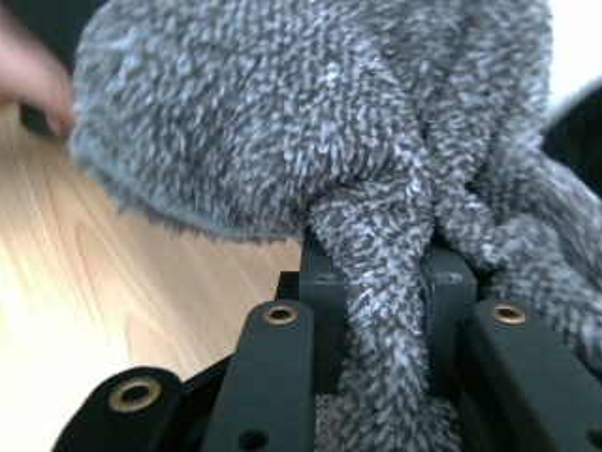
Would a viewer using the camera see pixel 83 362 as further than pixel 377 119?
Yes

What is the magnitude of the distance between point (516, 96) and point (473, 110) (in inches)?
0.40

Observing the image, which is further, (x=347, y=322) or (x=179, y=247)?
(x=179, y=247)

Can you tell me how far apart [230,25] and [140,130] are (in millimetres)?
28

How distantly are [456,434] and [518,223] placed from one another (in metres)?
0.046

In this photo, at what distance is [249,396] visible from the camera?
5.4 centimetres

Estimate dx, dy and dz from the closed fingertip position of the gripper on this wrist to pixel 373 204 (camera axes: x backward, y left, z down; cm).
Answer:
(2.6, 0.3, -1.1)

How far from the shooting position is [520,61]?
8.5 centimetres

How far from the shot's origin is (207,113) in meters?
0.087

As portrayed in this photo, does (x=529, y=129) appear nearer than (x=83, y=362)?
Yes

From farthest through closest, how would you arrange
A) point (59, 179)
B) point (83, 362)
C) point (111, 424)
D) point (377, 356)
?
point (59, 179) > point (83, 362) > point (377, 356) > point (111, 424)

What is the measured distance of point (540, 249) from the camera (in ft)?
0.276

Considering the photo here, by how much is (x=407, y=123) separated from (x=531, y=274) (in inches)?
1.63

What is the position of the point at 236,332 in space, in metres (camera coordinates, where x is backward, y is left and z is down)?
(-0.181, 0.028, 0.046)

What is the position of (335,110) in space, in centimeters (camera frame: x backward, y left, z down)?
(-8.3, -0.7, -2.4)

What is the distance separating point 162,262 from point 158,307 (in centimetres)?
2.1

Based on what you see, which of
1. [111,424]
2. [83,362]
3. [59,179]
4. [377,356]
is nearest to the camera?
[111,424]

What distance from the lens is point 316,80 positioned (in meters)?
0.083

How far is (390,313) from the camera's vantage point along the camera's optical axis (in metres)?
0.075

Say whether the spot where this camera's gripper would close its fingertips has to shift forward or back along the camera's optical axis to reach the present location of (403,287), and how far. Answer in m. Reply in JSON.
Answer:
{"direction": "back", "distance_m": 0.033}

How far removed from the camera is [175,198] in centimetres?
9.5

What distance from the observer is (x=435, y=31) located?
86 mm

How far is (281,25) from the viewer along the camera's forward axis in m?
0.082

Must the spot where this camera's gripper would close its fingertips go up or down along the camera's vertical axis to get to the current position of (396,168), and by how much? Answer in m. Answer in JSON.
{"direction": "up", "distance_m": 0.018}

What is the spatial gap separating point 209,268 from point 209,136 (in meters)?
0.116

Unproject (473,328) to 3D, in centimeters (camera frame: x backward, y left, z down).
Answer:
(-6.9, -3.0, 1.8)

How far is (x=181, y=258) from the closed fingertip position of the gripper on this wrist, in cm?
11.5
